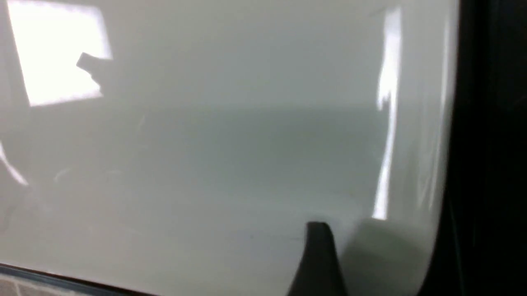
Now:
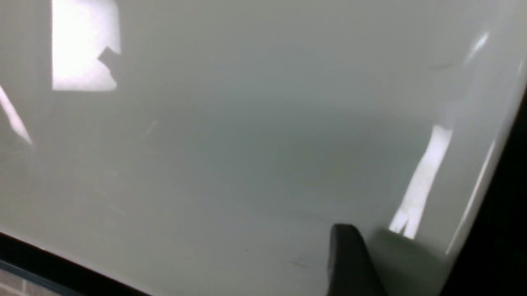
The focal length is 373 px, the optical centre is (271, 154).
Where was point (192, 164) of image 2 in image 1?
[113, 134]
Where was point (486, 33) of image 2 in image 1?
out of view
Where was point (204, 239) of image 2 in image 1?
[138, 202]
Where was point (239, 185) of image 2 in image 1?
[156, 145]
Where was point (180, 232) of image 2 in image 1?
[117, 199]
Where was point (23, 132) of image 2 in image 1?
out of view
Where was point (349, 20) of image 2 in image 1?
out of view
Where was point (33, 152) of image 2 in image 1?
out of view
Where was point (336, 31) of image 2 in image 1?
out of view
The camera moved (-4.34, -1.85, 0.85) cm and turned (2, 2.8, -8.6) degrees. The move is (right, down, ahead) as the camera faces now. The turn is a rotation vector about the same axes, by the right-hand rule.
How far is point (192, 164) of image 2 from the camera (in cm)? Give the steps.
Same point in image 1: (113, 134)
Lens distortion: small
With the camera's turn undone = (113, 134) rotated by (-2, -2.8, 8.6) degrees = (95, 121)
Parallax in x = 95 − 192 = -97 px
Pixels from centre = 95 − 271 = -176 px
Depth = (focal length × move right − pixels from centre × move ahead) / parallax = (373 × (-4.34) − (-176) × 0.85) / (-97) = (-1618.82 − (-149.6)) / (-97) = -1469.22 / (-97) = 15.1 cm
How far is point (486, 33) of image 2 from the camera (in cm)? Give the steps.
Same point in image 1: out of view, so can't triangulate
Estimated depth ≈ 11.4 cm
